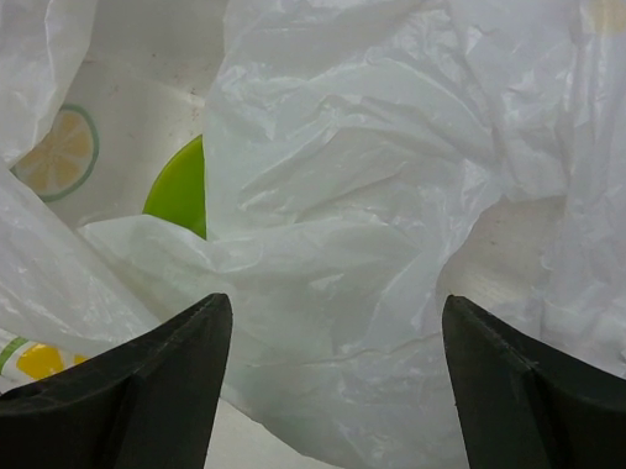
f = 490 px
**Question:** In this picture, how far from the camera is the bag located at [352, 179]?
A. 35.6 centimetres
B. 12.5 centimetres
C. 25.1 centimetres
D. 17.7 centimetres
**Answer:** D

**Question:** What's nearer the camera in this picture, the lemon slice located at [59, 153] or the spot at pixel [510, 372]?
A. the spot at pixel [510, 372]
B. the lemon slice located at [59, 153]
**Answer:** A

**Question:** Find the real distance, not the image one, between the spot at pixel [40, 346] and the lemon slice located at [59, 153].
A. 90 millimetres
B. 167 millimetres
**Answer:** B

